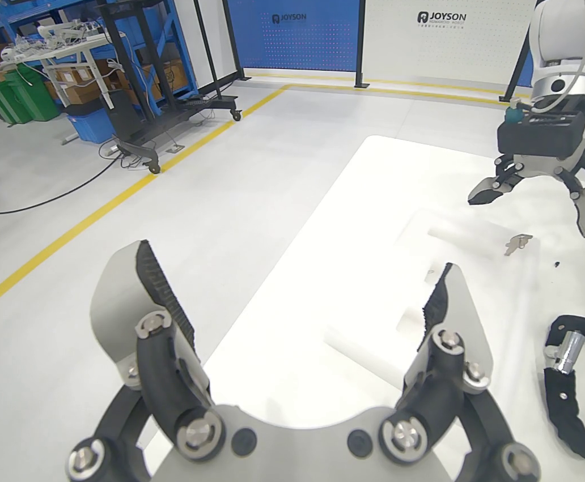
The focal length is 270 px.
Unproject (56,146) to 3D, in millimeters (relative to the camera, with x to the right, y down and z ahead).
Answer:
(-2239, -894, 2561)

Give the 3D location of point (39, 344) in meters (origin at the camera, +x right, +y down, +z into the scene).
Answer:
(-1.008, 0.408, 1.040)

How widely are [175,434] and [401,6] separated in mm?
3345

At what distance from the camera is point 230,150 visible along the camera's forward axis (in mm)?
2111

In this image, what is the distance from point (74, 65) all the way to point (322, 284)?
2.798m

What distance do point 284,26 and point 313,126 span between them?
1.545m

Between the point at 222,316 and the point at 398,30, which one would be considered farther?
the point at 398,30

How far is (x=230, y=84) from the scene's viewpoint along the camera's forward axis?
11.311ft

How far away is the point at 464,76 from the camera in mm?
2513

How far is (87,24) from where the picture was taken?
2.018 metres

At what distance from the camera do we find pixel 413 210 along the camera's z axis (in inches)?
20.13

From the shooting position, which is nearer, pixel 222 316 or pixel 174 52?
pixel 222 316

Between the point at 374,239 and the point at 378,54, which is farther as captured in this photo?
the point at 378,54

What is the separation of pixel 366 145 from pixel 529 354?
1.848ft

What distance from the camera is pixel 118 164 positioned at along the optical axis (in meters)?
2.122

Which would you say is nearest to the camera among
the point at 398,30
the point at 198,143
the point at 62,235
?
the point at 62,235

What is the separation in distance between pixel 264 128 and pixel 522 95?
2.443m

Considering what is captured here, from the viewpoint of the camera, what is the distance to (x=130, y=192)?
180.3 cm

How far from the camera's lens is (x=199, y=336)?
1007mm

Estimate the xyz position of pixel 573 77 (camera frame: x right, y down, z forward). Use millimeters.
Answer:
(301, -177, 258)

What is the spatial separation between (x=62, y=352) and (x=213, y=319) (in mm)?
594

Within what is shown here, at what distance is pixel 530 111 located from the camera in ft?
0.825

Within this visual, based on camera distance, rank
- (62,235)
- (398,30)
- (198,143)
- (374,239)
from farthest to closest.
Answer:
1. (398,30)
2. (198,143)
3. (62,235)
4. (374,239)
